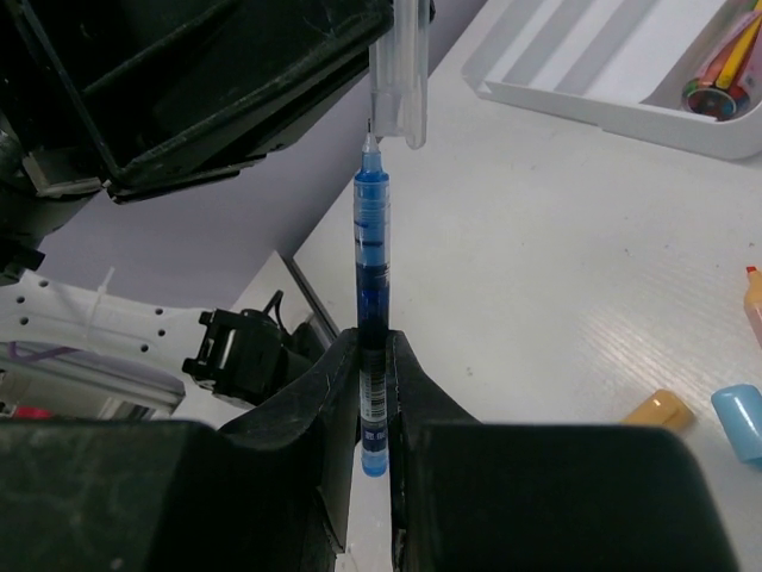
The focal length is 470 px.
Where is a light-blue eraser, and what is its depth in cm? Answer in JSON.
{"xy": [736, 404], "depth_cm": 25.6}
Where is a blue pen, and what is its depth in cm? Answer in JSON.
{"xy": [372, 181], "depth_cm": 11.8}
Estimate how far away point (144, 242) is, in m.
0.652
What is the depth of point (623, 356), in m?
0.324
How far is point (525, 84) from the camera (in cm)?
51.4
